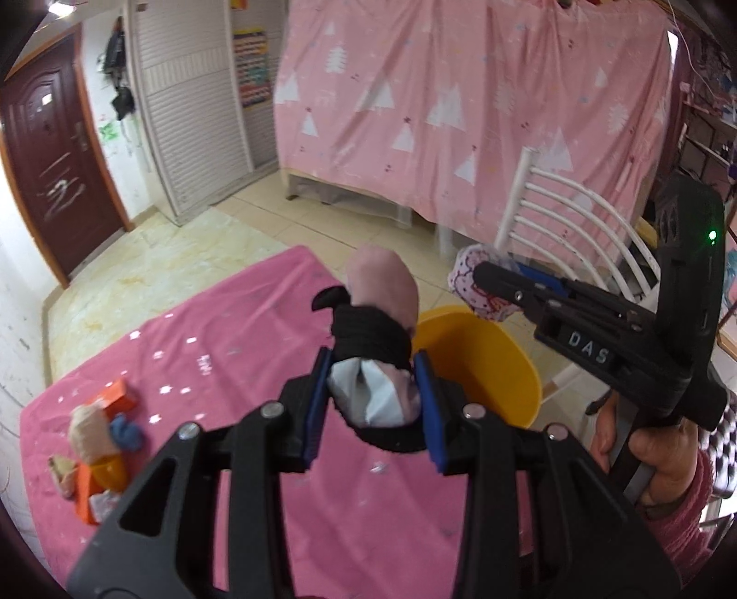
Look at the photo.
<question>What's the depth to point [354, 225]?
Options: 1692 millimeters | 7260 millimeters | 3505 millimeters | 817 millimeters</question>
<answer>1692 millimeters</answer>
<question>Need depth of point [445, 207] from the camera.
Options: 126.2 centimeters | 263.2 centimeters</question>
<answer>126.2 centimeters</answer>
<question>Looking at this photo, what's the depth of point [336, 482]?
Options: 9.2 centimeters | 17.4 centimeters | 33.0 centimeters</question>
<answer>17.4 centimeters</answer>
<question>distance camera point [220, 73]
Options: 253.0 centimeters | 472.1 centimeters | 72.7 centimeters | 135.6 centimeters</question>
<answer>135.6 centimeters</answer>
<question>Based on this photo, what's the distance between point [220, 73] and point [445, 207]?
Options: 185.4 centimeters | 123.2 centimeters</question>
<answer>185.4 centimeters</answer>
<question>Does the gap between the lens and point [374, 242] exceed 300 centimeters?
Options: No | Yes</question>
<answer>No</answer>
